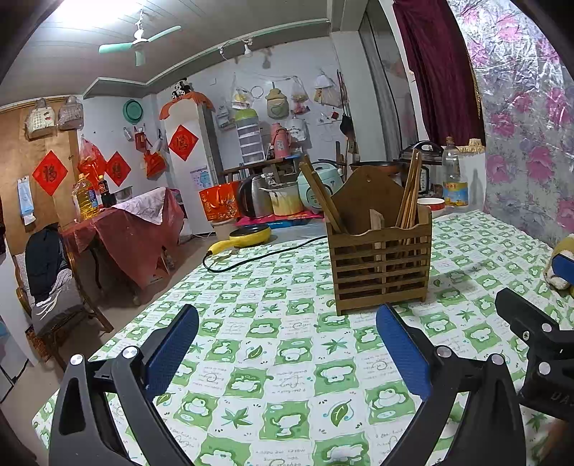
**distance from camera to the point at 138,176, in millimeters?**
2285 millimeters

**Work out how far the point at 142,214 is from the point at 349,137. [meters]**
2.153 meters

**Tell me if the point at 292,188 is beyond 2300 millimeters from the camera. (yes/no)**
no

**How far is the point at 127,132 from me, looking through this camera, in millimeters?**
1995 millimeters

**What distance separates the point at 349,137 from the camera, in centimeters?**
215.2 centimeters

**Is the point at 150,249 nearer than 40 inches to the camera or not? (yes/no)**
no

